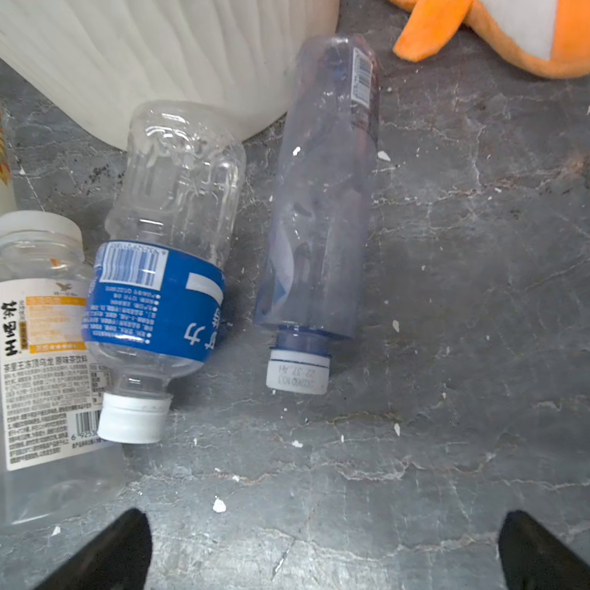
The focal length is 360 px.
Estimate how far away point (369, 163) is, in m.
0.190
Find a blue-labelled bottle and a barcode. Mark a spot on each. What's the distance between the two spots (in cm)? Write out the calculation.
Blue-labelled bottle: at (159, 285), depth ≈ 16.7 cm
Barcode: at (134, 263), depth ≈ 16.6 cm
Offset across the image ≈ 1.5 cm
Depth offset = 16.7 - 16.6 = 0.1 cm
Total distance = sqrt(offset across the image^2 + depth offset^2) = sqrt(1.5^2 + 0.1^2) = 1.5 cm
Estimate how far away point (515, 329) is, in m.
0.213
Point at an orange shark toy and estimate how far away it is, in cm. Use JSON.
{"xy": [561, 38], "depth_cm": 17.9}
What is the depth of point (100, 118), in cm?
21.1
